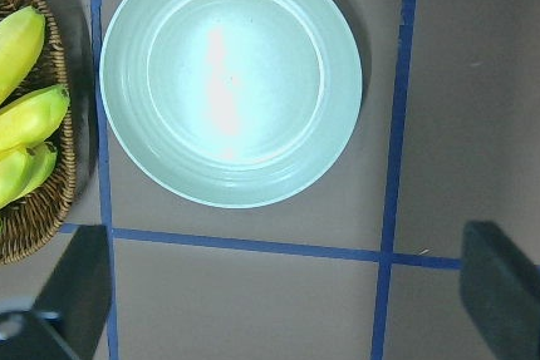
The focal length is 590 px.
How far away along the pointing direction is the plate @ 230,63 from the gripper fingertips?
0.297 m
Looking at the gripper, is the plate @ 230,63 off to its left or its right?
left
